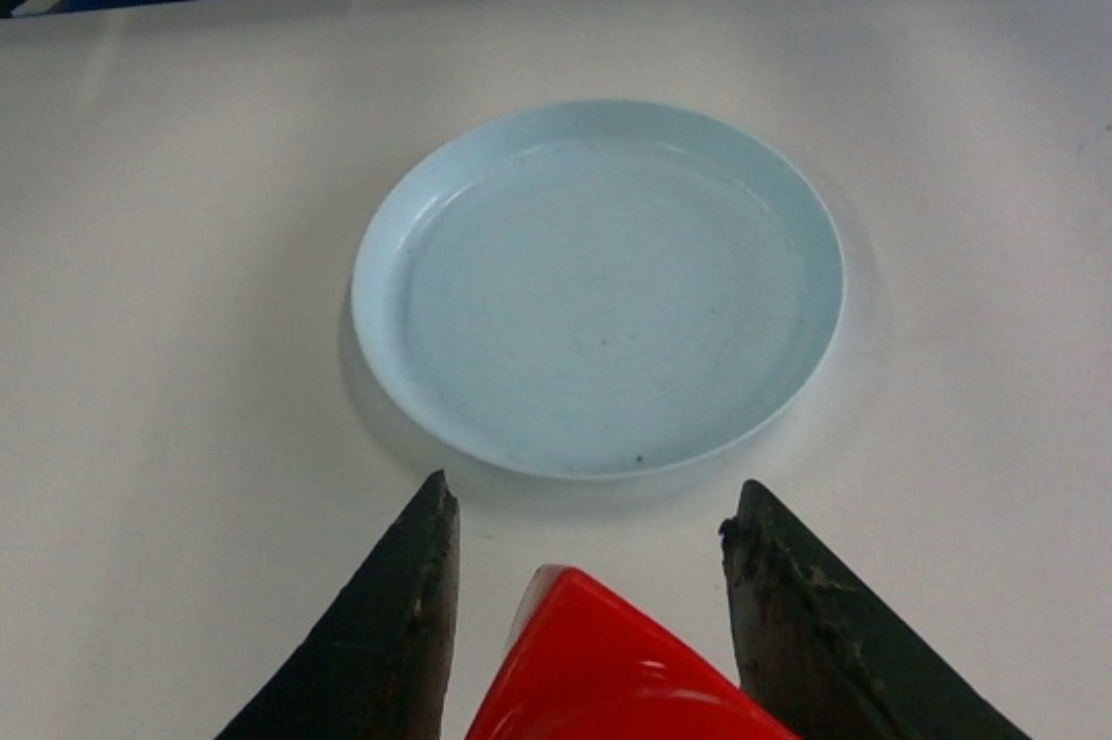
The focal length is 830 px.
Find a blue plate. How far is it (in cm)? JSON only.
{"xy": [599, 287], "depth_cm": 33.3}
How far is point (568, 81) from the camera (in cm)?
42.2
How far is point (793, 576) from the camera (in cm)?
8.0
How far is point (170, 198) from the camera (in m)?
0.401
